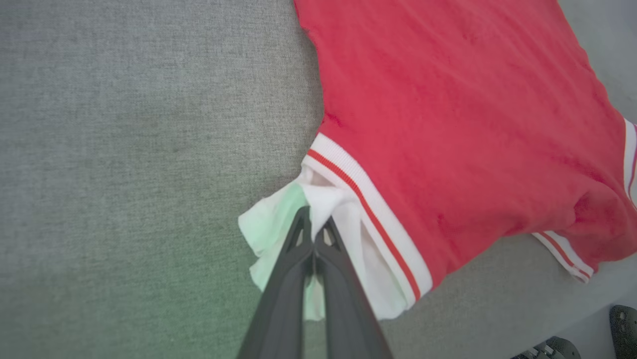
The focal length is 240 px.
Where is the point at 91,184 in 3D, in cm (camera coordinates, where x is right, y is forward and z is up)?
(-11.4, 12.0, -0.6)

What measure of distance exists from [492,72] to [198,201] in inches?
9.40

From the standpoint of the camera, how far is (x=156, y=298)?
11.9 cm

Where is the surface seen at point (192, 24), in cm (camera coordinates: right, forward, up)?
(-7.7, 14.7, 9.1)

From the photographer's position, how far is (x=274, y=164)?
0.468ft

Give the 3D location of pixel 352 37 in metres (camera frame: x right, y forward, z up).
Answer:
(0.023, 0.161, 0.090)

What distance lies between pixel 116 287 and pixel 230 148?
0.088 metres

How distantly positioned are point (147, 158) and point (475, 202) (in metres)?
0.197

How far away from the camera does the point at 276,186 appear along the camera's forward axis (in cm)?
14.1

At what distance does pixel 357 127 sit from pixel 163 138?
10.9 centimetres

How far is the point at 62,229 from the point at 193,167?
0.068 metres

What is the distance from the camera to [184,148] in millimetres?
133

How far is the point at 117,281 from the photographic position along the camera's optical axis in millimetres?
116

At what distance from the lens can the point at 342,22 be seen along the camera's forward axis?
0.525ft

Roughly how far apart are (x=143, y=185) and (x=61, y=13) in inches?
4.11

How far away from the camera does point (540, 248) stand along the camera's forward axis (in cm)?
19.6

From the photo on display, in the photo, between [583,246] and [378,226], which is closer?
[378,226]

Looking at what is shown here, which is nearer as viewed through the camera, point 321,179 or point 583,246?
point 321,179

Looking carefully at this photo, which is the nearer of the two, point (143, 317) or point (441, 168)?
point (143, 317)

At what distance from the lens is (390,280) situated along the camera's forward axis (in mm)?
126

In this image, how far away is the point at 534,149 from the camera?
187 millimetres
